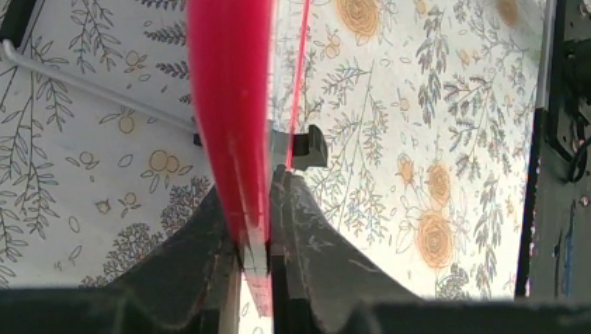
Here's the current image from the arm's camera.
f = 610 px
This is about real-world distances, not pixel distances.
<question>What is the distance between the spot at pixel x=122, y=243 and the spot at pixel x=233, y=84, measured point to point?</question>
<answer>0.226 m.</answer>
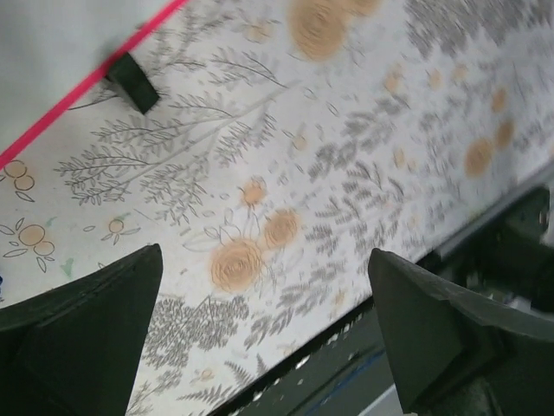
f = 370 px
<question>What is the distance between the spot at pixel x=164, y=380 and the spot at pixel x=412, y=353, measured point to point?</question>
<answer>0.221 m.</answer>
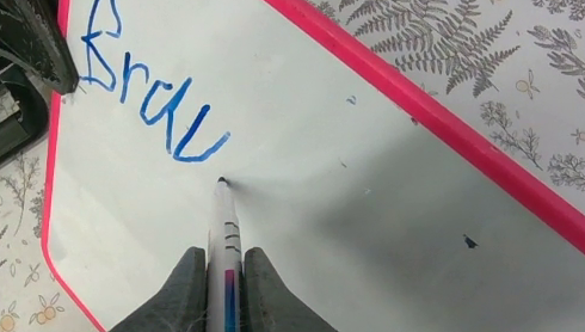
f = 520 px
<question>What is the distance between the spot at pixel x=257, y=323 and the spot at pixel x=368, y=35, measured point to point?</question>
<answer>0.348 m.</answer>
